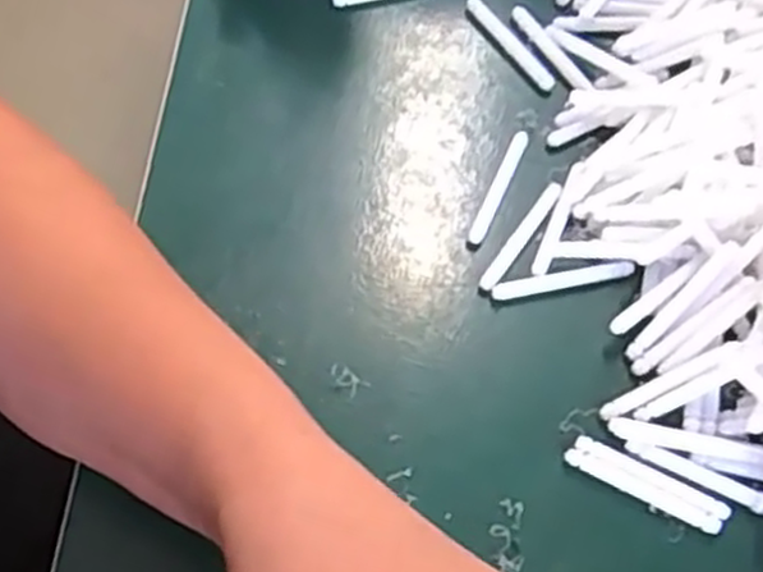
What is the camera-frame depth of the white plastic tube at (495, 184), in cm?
39.4
